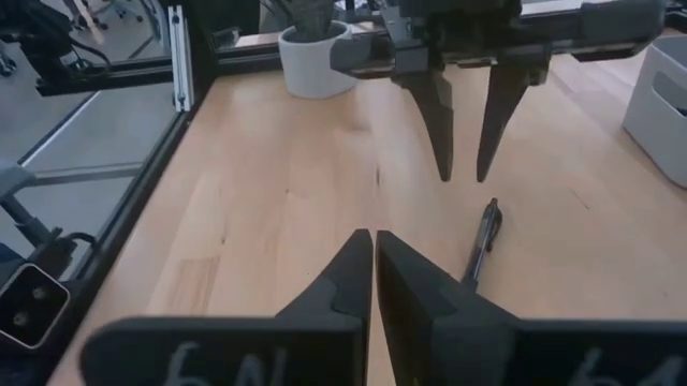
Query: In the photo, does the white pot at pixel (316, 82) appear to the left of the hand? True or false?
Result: true
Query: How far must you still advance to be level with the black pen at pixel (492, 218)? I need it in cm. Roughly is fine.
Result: 16 cm
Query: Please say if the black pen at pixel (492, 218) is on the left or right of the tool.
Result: right
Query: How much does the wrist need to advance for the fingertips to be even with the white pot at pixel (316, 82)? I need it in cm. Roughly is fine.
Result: 39 cm
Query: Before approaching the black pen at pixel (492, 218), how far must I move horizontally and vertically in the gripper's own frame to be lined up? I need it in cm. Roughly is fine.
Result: 11 cm right / 6 cm down
